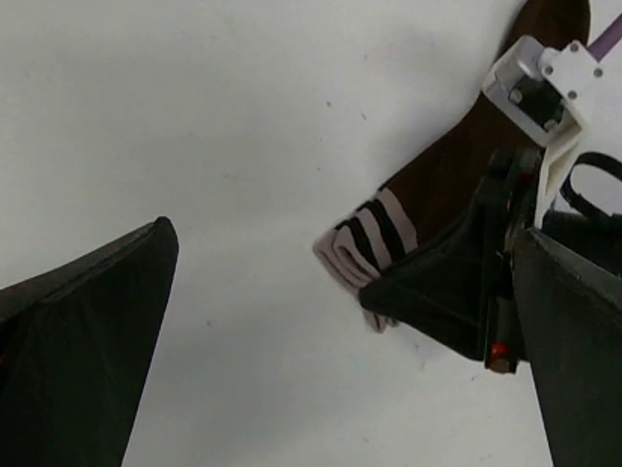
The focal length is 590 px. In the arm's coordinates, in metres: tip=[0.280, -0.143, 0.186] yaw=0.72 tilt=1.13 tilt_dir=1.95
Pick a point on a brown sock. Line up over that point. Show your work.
Brown sock: at (433, 188)
Where the gripper would land: (148, 242)
Error right in the image ≈ 0.177 m
Error up in the image ≈ 0.039 m
Image right, in the arm's axes = (cos(yaw), sin(yaw)) = (cos(0.72), sin(0.72)) = (0.752, 0.659)
Image up, in the arm's axes = (-sin(yaw), cos(yaw)) = (-0.659, 0.752)
Move = error right * image right + error up * image up = 0.177 * (0.752, 0.659) + 0.039 * (-0.659, 0.752) = (0.107, 0.146) m
Target = tip + move = (0.280, -0.143) + (0.107, 0.146) = (0.387, 0.003) m
Length of the move = sqrt(0.107^2 + 0.146^2) = 0.181 m
Lined up before the move (within 0.02 m)? 0.181 >= 0.02, so no
